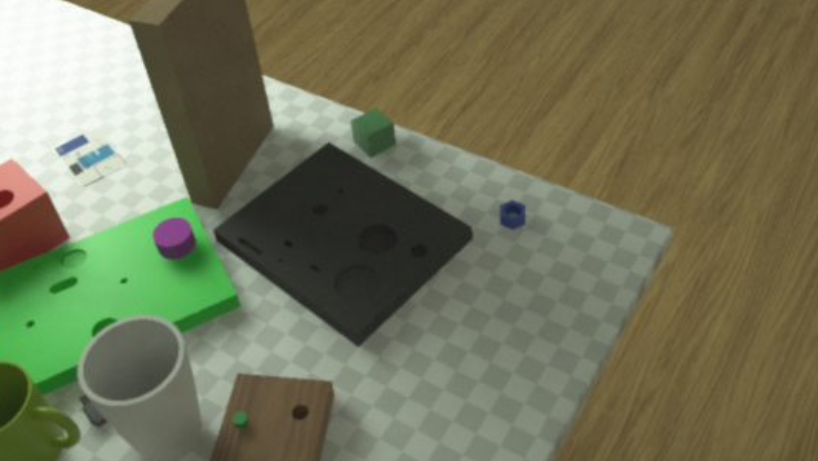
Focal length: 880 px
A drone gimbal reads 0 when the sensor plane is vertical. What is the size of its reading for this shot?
48 deg
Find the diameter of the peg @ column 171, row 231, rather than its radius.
3.9 cm
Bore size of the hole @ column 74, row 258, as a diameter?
2.5 cm
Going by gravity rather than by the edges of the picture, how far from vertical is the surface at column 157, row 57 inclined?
0 deg
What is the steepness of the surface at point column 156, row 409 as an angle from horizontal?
86 deg
